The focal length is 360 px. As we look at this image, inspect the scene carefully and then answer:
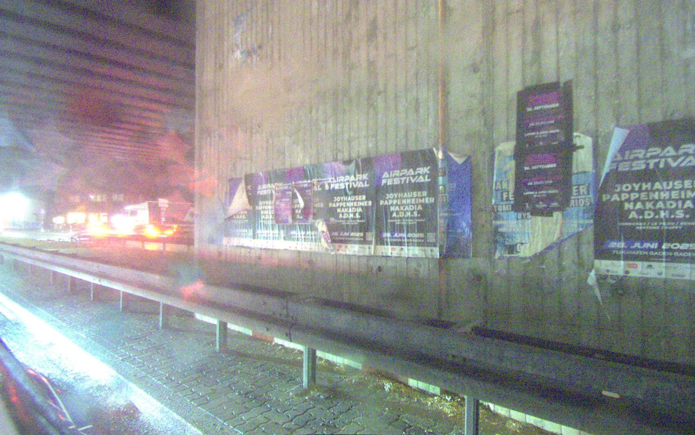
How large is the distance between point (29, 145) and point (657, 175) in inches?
860

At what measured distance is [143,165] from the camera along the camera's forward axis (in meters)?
21.8

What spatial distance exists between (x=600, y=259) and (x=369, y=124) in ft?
6.40

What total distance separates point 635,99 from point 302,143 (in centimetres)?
266

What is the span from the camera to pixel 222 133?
4632mm

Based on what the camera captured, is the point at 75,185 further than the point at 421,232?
Yes

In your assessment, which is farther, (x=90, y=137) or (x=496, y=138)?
(x=90, y=137)

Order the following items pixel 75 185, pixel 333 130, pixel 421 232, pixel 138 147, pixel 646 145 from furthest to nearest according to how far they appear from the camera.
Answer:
pixel 75 185 > pixel 138 147 > pixel 333 130 > pixel 421 232 > pixel 646 145

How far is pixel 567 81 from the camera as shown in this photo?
2223mm

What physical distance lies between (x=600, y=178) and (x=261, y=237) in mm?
3117

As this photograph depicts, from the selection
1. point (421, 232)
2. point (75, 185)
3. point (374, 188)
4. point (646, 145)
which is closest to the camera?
point (646, 145)

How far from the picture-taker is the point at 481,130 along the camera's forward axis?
2.60 m

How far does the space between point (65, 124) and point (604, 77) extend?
16.3 m

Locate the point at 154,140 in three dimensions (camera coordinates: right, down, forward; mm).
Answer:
(-8348, -3254, 16076)

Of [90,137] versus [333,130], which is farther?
[90,137]

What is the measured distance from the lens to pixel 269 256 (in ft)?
13.2

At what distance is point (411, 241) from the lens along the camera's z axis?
289 cm

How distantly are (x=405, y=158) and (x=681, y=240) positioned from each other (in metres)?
1.73

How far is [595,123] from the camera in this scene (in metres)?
2.14

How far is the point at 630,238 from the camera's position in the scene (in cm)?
202

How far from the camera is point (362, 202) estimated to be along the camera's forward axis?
10.6ft

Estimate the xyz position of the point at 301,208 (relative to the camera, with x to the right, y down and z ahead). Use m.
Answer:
(-0.41, -0.07, 3.65)

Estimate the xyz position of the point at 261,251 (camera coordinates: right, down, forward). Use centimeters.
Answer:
(-91, 39, 409)
